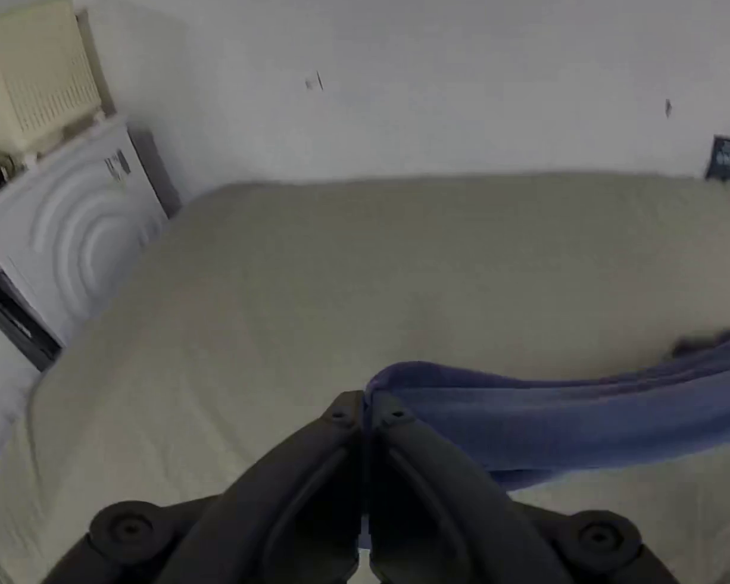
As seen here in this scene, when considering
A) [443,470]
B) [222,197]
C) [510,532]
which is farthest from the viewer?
[222,197]

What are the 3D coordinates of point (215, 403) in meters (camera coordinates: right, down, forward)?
(-0.197, 0.152, 0.410)

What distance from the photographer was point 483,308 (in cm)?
46.0

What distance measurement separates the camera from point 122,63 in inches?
29.02

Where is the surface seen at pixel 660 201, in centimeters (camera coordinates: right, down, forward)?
(68.8, -18.9, 56.6)

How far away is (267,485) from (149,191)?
44.57 inches

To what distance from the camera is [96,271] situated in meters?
0.72

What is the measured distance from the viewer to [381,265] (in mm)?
569

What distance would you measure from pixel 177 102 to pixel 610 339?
120.5 centimetres

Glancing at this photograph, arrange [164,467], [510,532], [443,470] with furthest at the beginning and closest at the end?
[164,467] → [443,470] → [510,532]

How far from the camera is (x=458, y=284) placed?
0.50 metres

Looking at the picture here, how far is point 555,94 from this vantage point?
63.9 centimetres

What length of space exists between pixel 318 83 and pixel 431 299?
0.63 metres

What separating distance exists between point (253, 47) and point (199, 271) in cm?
59.6

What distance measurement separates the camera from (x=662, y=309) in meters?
0.38

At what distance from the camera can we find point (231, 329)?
509mm

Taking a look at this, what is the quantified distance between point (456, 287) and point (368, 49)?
0.61 metres

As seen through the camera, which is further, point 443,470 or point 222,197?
point 222,197

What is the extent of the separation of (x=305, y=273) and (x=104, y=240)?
64.9 centimetres

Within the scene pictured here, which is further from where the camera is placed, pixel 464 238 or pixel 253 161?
pixel 253 161

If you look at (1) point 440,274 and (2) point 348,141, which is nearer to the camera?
(1) point 440,274

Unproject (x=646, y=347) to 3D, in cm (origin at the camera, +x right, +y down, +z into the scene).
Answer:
(37.4, 8.6, 34.6)

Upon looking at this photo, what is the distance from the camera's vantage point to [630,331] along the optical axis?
1.213 ft
